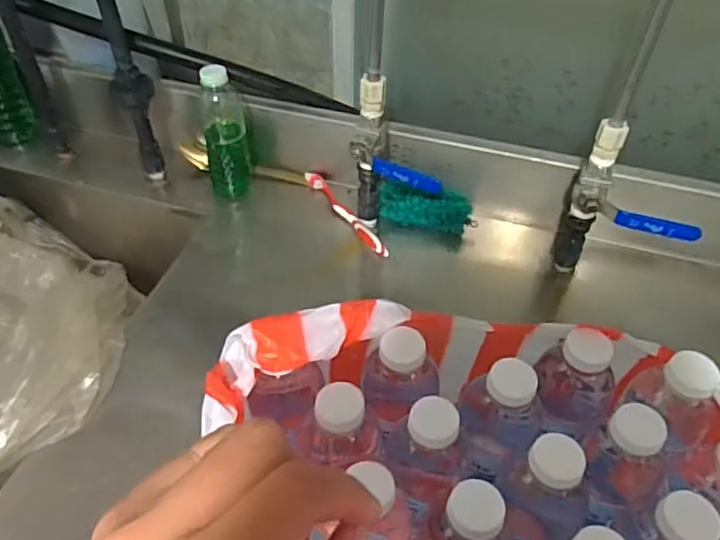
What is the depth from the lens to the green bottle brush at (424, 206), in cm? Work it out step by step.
Edges: (379, 200), (470, 216)
True span across the view ≈ 11.9 cm
Apparent span = sqrt((470 - 379)^2 + (216 - 200)^2) = 92 px
Focal length ≈ 610 px
Distance from the camera = focal length * true span / apparent span = 610 * 11.9 / 92 = 78.9 cm
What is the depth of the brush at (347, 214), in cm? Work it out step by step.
Edges: (306, 172), (389, 256)
True span across the view ≈ 15.3 cm
Apparent span = sqrt((389 - 306)^2 + (256 - 172)^2) = 118 px
Distance from the camera = focal length * true span / apparent span = 610 * 15.3 / 118 = 79.1 cm
